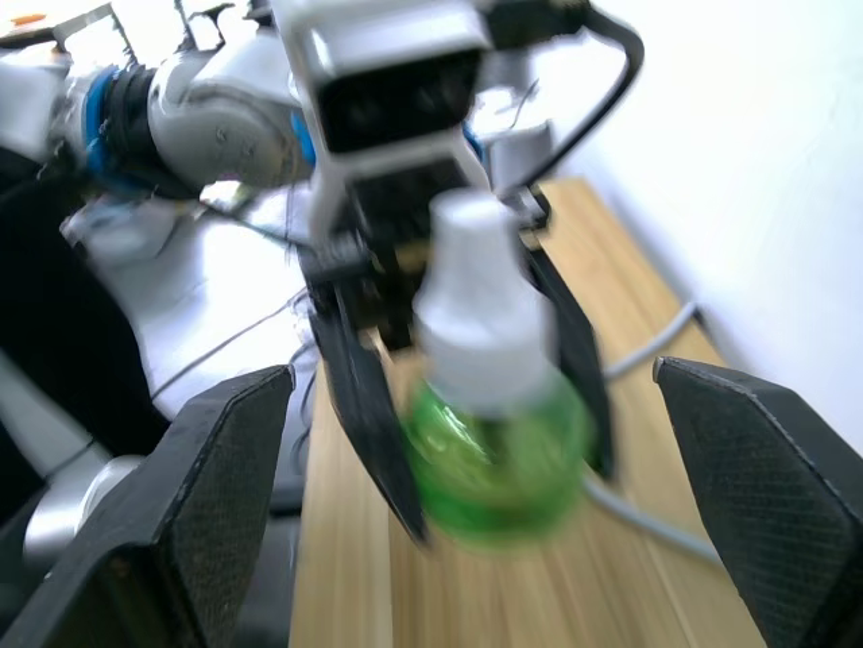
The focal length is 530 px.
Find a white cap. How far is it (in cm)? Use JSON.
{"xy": [483, 323], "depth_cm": 9.9}
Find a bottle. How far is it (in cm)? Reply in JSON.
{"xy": [499, 428], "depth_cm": 11.1}
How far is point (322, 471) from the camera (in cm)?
34.5
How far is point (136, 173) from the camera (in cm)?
27.0
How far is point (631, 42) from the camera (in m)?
0.152
